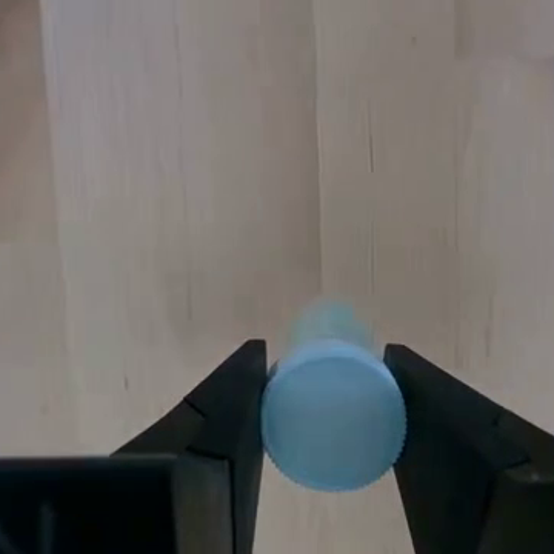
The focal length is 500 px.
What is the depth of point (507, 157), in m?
0.168
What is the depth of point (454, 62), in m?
0.166
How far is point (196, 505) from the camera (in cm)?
4.4
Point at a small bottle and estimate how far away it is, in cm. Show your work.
Position in the image: (334, 423)
Endpoints: (263, 396), (400, 396)
Span in the image = 400 - 263 = 137 px
Physical span: about 2.4 cm
Distance = focal length * physical span / span in the image = 500 * 2.4 / 137 = 8.8 cm
